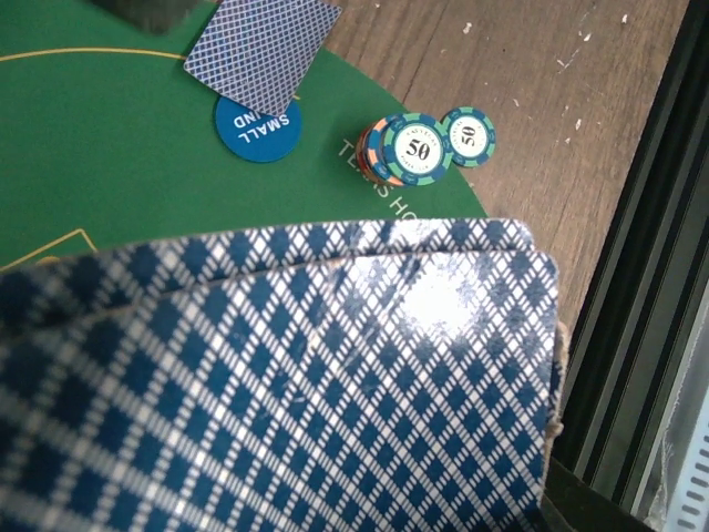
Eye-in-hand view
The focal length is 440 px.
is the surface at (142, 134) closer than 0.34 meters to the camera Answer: Yes.
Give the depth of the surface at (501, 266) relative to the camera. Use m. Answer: 0.049 meters.
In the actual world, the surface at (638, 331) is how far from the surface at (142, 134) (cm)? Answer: 36.0 centimeters.
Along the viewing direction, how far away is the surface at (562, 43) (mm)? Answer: 310 millimeters.
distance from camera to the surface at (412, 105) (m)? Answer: 0.281 meters.
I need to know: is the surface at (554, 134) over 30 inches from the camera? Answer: No.
